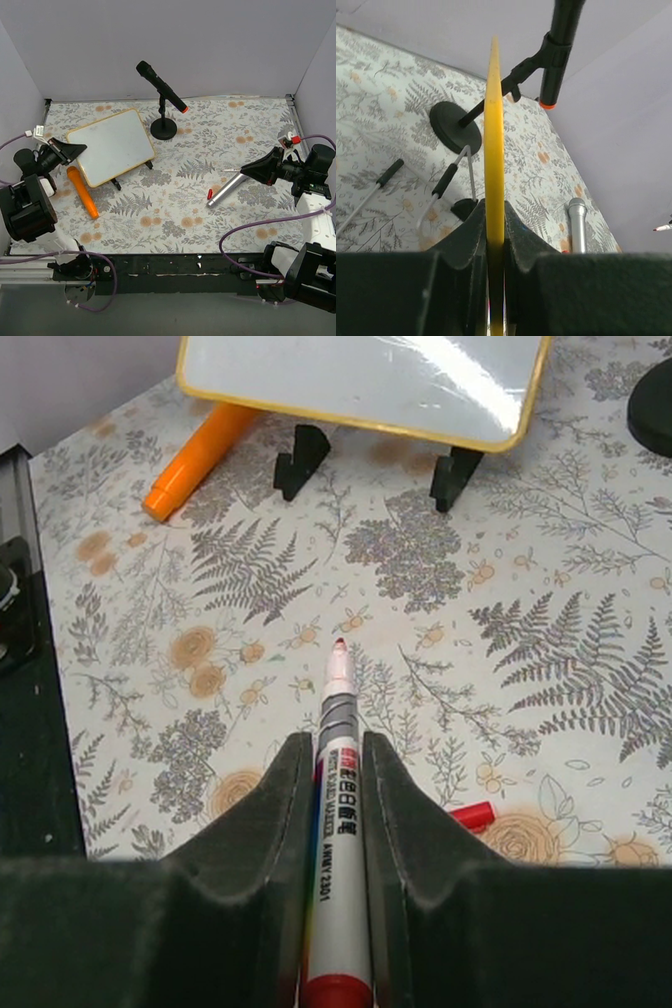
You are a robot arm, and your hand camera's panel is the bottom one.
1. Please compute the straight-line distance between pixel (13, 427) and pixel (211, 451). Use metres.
That's roughly 0.353 metres.
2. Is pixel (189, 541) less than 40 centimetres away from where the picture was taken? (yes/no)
No
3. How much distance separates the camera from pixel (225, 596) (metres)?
About 0.531 metres from the camera.
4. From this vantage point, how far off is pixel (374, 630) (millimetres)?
It's roughly 455 millimetres from the lens.
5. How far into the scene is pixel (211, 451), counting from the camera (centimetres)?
63.2 centimetres or so.
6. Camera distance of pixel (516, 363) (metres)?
I'd estimate 0.442 metres.
